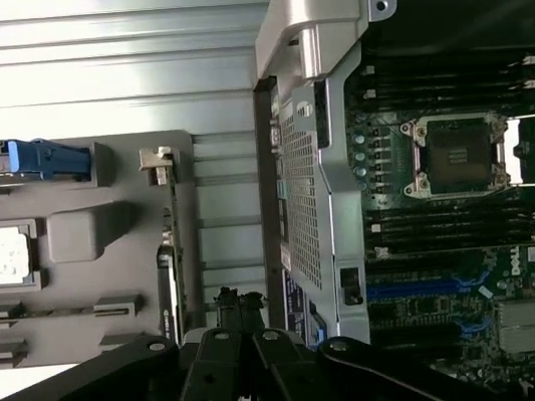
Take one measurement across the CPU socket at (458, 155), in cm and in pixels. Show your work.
True size ≈ 8.2 cm
Edge pixels: (413, 158), (503, 153)
Size in the image = √((503 - 413)² + (158 - 153)²) = 90 px
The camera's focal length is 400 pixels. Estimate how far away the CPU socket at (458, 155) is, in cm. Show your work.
Depth = focal length × true size / size in the image = 400 × 8.2 / 90 = 36.4 cm
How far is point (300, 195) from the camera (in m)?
0.269
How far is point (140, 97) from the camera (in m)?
0.367
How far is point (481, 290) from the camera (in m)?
0.358
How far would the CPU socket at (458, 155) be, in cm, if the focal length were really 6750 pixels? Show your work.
Depth = focal length × true size / size in the image = 6750 × 8.2 / 90 = 615.0 cm
